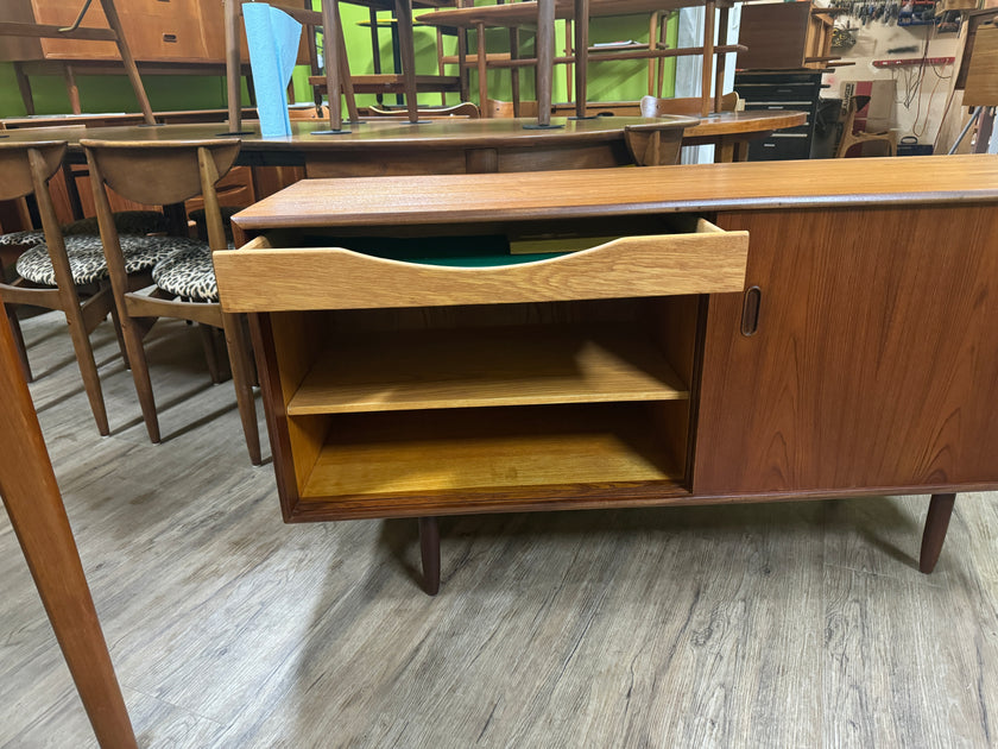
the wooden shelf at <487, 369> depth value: 166 centimetres
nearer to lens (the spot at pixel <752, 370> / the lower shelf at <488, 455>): the spot at pixel <752, 370>
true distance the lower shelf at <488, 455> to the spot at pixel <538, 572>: 27 centimetres
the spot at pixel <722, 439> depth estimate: 153 centimetres
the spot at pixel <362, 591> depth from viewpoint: 176 centimetres
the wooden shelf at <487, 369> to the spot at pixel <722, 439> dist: 44 centimetres
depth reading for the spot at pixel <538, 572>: 180 centimetres
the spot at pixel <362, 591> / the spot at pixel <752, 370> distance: 85 centimetres
